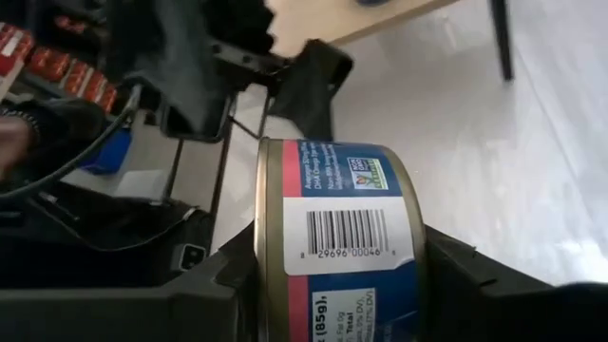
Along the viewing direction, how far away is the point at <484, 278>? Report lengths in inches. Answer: 2.4 in
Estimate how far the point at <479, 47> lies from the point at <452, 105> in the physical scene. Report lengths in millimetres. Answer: 99 mm
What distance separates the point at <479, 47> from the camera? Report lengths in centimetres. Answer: 43.1 cm
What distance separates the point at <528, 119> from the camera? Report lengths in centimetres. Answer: 35.0 cm
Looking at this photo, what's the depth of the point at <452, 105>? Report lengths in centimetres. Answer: 41.5 cm
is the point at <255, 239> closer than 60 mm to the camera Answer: nope
